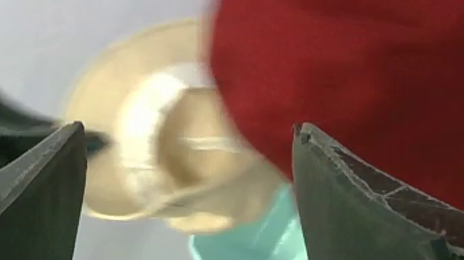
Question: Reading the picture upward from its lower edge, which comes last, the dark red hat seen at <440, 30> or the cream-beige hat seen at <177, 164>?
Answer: the dark red hat

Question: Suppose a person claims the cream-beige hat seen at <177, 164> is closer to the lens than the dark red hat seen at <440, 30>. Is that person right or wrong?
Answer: wrong

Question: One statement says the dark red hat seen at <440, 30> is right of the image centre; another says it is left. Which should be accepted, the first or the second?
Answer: the first

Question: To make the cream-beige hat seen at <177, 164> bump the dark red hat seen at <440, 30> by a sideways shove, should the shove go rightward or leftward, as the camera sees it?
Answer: rightward

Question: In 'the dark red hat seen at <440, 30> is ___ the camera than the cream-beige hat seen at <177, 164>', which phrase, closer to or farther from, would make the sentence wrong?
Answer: farther from

